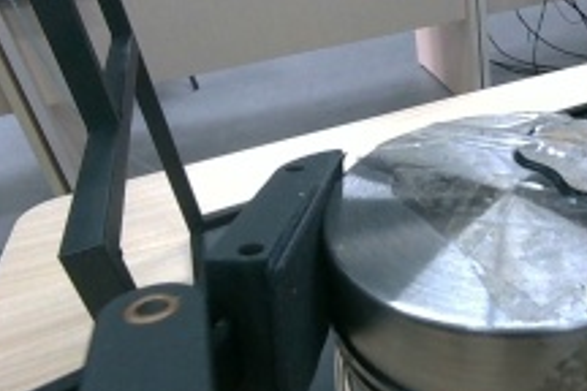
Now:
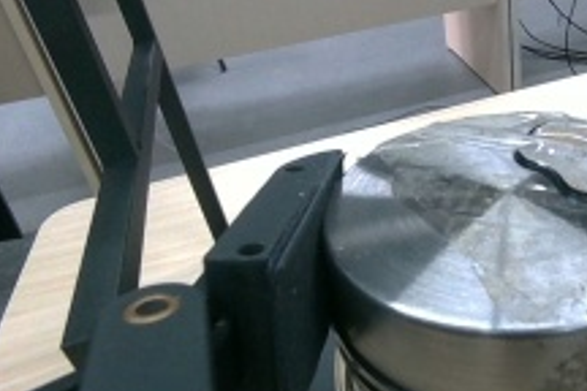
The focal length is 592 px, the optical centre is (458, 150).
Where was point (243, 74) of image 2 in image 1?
[215, 92]
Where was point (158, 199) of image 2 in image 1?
[135, 194]
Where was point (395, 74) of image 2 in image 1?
[368, 90]
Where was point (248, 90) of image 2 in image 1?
[221, 108]
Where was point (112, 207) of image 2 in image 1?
[99, 160]
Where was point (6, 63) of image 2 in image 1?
out of view
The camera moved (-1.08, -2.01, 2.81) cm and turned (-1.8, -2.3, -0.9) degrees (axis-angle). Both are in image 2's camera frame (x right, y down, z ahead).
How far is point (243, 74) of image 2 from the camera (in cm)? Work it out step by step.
Same point in image 1: (215, 92)
Lens distortion: small
With the camera's turn undone = (215, 92) rotated by (1.8, 2.3, 0.9) degrees = (243, 71)
Disparity in y = 71 - 74 = -3 px, too small to triangulate
Depth ≈ 234.3 cm
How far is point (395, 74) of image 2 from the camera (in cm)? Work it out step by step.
Same point in image 1: (368, 90)
Lens distortion: small
With the camera's turn undone = (368, 90) rotated by (1.8, 2.3, 0.9) degrees = (393, 70)
Disparity in y = 70 - 74 = -4 px, too small to triangulate
Depth ≈ 223.4 cm
